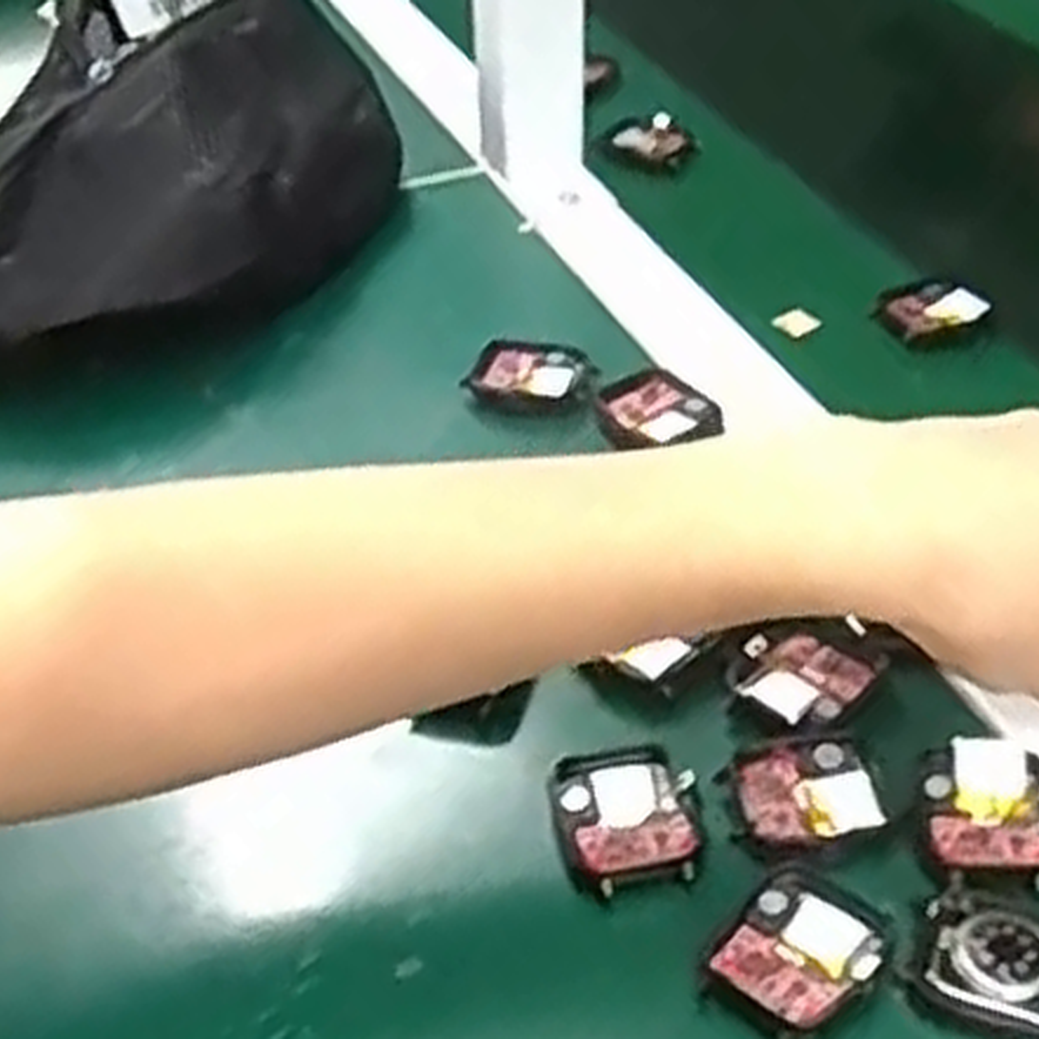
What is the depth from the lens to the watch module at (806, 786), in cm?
42.2
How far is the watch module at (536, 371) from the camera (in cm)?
59.4
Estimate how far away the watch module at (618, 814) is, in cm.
41.7
